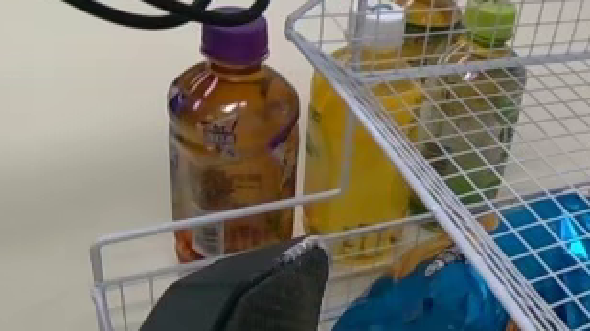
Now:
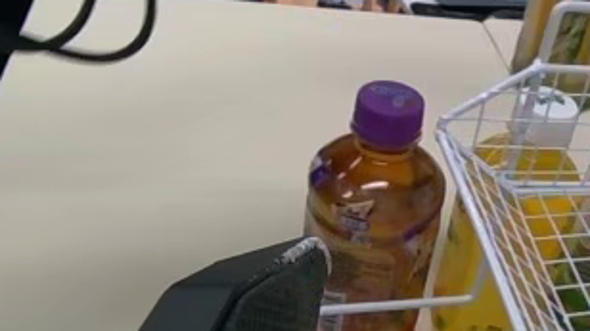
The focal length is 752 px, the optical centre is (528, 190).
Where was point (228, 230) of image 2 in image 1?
[86, 190]
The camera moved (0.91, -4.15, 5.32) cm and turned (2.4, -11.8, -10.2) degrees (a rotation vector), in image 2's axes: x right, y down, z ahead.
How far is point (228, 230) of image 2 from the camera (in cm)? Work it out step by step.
In image 1: (86, 190)
Lens distortion: small
Without the rotation = (86, 190) rotated by (-2.4, 11.8, 10.2) degrees = (277, 162)
Shift in y = 162 - 230 = -68 px
Pixels from centre = 162 - 190 = -28 px
Depth = (focal length * move down - pixels from centre * move ahead) / shift = (752 * (-4.15) - (-28) * 5.32) / (-68) = (-3120.8 - (-148.96)) / (-68) = -2971.84 / (-68) = 43.7 cm
